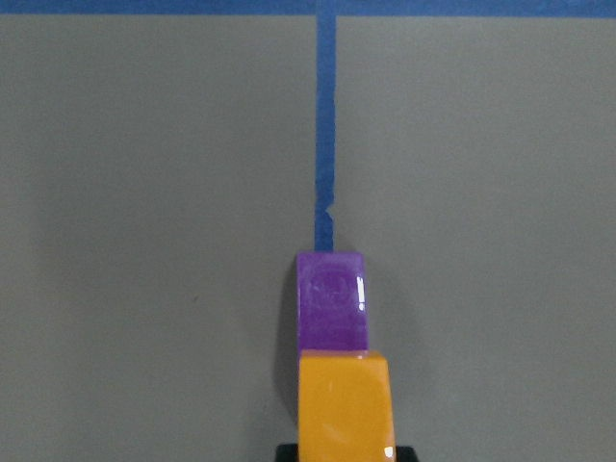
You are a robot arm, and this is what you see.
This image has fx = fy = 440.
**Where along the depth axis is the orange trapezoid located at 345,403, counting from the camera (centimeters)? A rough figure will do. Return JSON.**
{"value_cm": 15}

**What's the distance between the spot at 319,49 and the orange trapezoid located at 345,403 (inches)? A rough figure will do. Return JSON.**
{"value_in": 7}

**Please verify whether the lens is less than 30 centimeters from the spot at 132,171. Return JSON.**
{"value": true}

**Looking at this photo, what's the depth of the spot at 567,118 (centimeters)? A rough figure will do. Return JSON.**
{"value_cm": 23}

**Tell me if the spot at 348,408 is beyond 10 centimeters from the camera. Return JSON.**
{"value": true}

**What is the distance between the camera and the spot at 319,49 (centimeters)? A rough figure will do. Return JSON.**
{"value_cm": 23}

